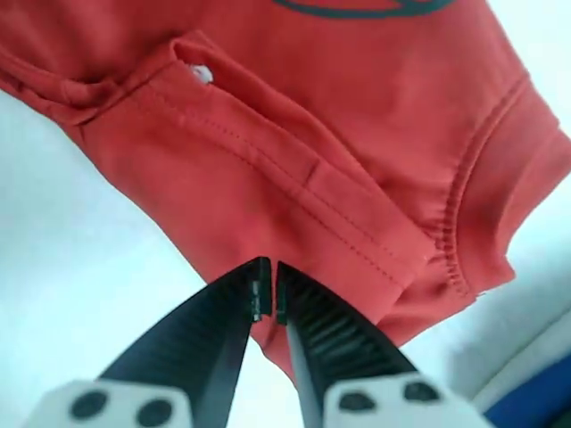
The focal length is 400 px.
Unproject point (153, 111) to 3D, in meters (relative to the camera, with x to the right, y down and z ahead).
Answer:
(-0.048, -0.035, 0.137)

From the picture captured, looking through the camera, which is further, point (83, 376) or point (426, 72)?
point (83, 376)

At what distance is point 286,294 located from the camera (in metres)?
0.115

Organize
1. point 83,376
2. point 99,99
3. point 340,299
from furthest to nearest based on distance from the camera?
point 83,376 → point 99,99 → point 340,299

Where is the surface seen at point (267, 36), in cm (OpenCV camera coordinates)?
(-0.9, -6.0, 13.5)

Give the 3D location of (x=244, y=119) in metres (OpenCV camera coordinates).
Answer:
(-0.018, -0.033, 0.139)

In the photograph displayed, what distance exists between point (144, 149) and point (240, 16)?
0.055 meters

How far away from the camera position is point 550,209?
0.162 metres

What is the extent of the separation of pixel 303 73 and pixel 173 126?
0.048 metres

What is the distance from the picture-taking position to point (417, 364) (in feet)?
0.593

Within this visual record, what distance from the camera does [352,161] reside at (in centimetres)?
14.2

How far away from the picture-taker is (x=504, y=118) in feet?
0.463

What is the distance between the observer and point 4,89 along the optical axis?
13.5cm

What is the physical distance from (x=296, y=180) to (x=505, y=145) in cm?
7.5

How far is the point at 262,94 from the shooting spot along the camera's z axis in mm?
138

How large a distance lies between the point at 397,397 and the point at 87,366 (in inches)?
5.64

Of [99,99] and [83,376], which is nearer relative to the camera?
[99,99]

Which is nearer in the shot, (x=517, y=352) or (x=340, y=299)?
(x=340, y=299)

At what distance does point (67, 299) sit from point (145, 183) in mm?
61

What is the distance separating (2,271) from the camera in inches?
6.03

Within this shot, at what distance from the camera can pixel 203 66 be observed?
0.448 ft

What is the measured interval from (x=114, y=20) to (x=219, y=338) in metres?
0.108

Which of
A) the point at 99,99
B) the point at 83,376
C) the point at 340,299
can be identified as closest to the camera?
the point at 340,299
